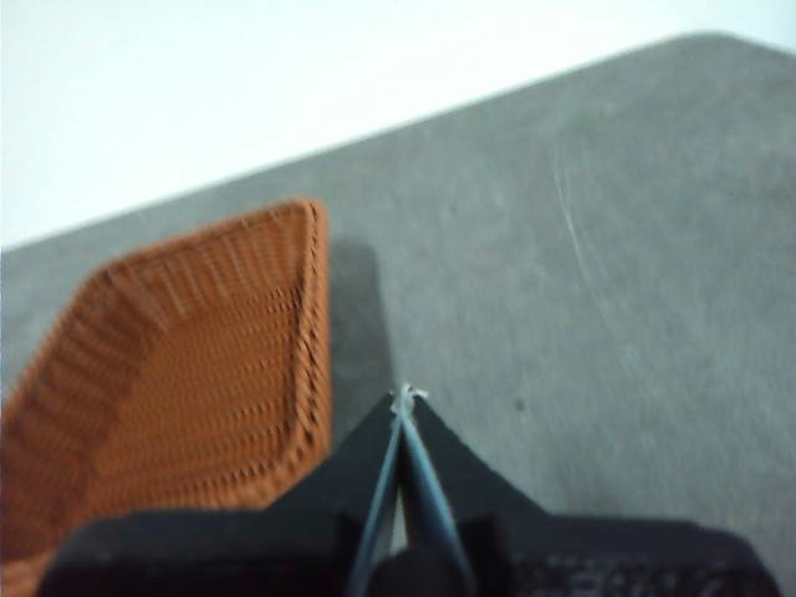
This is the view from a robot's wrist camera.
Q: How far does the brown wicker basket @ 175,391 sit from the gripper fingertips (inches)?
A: Approx. 11.5 inches.
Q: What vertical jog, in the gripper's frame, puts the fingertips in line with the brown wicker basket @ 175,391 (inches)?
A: Down 4.8 inches.
